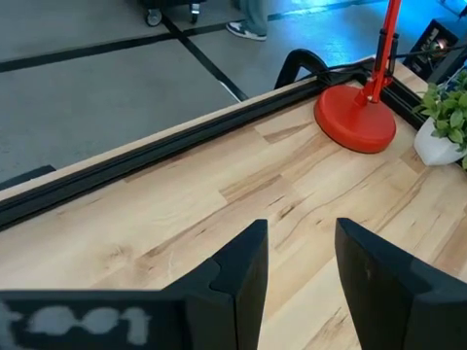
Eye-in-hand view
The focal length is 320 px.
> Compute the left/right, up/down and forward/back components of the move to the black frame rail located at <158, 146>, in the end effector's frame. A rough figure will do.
Shift 0.16 m to the left, 0.04 m down and 0.29 m forward.
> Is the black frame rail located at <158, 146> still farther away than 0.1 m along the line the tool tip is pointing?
Yes.
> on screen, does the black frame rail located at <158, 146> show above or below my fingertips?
In the image, the black frame rail located at <158, 146> is above the fingertips.
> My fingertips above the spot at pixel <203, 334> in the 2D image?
Yes.
